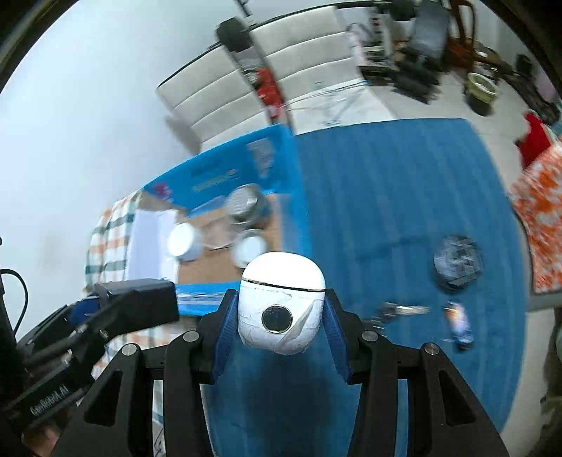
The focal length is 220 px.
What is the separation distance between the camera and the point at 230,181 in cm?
33.3

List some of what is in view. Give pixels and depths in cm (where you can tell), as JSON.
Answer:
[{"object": "round black tin", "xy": [457, 264], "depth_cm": 22.9}, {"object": "white rounded case", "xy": [281, 308], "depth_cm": 10.8}, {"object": "small dark tube", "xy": [460, 325]}]

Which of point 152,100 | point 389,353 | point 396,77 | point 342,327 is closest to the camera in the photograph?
point 389,353

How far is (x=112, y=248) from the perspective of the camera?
486 mm

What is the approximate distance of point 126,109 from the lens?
0.706m

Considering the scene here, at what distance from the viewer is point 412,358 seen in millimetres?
64

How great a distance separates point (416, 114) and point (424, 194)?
1257 mm

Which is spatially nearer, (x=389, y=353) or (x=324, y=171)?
(x=389, y=353)

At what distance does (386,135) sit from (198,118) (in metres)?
0.889

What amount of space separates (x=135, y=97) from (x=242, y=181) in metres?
1.000

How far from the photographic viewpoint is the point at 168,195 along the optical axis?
14.08 inches

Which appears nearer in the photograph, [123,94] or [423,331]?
[423,331]

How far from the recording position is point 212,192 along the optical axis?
35.1cm

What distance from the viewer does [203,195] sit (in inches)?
14.08

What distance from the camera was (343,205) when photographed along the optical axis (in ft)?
1.083

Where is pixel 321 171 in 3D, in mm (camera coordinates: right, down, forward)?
(74, -117, 359)

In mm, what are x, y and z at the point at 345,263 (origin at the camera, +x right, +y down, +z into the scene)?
(98, 36, 307)

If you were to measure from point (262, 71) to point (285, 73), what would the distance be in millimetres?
831
